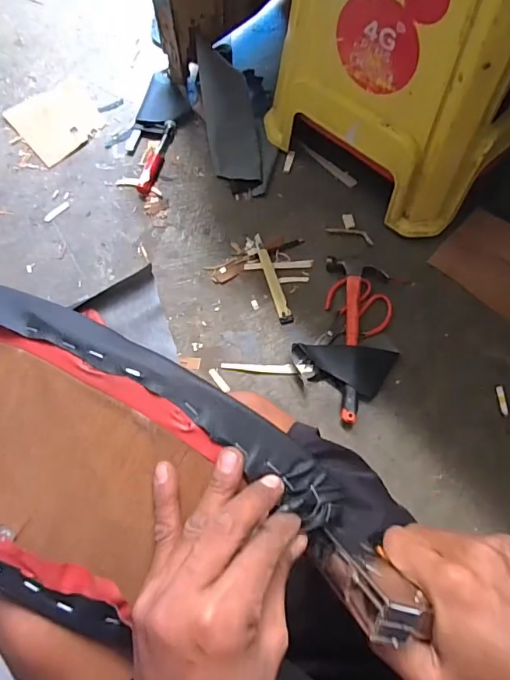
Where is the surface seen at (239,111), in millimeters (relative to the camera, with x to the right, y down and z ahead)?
(-29, -415, 813)

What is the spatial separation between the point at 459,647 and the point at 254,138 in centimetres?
77.4

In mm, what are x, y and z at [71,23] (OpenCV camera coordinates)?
(-381, -655, 915)

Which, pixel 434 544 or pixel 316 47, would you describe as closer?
pixel 434 544

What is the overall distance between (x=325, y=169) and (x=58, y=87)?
1.810 feet

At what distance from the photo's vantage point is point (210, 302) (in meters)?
0.743

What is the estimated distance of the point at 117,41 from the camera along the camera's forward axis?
90.8 cm

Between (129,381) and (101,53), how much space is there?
2.915 ft

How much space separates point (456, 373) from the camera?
696 mm

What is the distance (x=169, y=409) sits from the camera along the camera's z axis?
294 millimetres

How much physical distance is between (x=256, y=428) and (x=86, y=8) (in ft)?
3.427

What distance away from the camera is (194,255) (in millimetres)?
770

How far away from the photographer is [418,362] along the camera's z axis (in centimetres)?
70.3

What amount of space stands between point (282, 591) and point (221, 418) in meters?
0.107

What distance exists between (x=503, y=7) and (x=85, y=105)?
2.342 ft

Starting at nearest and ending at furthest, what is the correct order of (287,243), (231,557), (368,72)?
(231,557), (368,72), (287,243)

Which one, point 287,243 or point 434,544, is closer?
point 434,544

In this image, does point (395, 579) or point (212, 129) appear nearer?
point (395, 579)

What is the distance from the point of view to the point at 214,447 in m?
0.292

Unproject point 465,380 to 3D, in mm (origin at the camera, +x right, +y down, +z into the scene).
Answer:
(317, 60, 693)

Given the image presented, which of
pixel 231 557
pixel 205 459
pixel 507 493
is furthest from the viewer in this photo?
pixel 507 493

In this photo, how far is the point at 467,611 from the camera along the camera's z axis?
0.854 feet

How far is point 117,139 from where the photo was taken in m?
0.834
